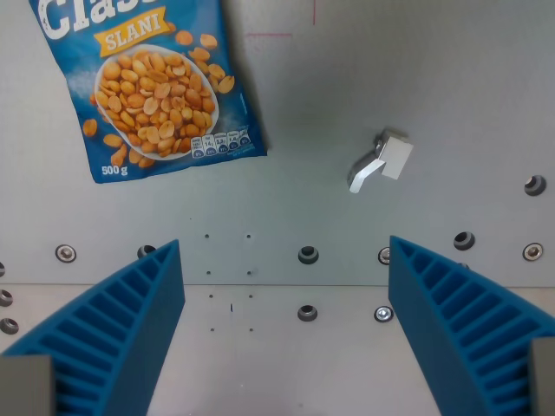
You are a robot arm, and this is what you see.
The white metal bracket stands 2.1 centimetres high.
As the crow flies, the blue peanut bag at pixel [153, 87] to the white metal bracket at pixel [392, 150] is 18.0 centimetres.
